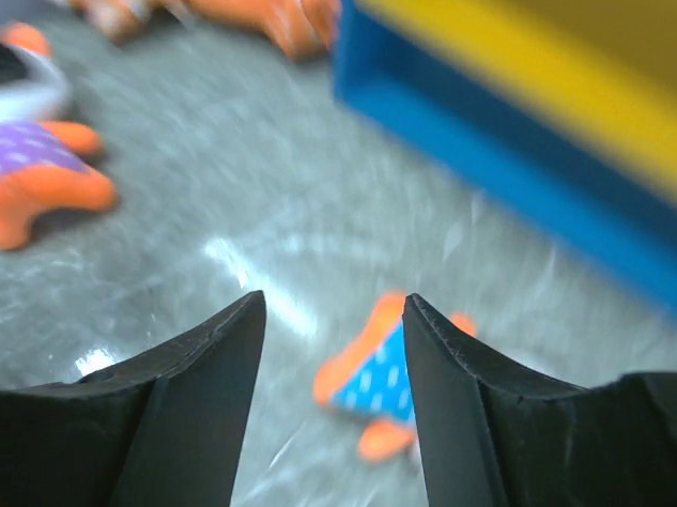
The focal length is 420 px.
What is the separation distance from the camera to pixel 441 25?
12.31 inches

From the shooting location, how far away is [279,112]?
1.470 ft

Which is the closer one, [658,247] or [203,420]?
[203,420]

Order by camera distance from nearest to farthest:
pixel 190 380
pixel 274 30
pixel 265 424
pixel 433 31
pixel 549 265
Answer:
pixel 190 380 → pixel 433 31 → pixel 265 424 → pixel 549 265 → pixel 274 30

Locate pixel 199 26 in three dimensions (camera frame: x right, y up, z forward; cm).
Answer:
(-16.1, 26.3, 48.3)

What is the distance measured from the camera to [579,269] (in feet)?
1.33

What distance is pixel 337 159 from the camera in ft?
1.42

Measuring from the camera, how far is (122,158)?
1.375ft

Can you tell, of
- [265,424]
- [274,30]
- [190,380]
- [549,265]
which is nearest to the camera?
[190,380]

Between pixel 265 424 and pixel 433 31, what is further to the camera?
pixel 265 424

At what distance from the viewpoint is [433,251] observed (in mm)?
403

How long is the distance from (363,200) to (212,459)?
34.1 cm

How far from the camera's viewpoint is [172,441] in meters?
0.08

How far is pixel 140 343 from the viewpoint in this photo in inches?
14.16

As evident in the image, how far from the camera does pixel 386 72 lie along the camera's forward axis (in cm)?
46.0

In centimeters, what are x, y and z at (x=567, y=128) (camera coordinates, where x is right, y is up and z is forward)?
(24.8, 13.5, 44.6)

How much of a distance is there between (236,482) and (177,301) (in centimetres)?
15.8

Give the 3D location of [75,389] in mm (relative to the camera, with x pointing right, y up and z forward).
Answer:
(-42, -22, 68)

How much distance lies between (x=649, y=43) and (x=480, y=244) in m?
0.21

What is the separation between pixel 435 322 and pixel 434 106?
38.9 cm

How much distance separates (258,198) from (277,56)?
0.18 metres

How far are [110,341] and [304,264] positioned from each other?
0.18 metres
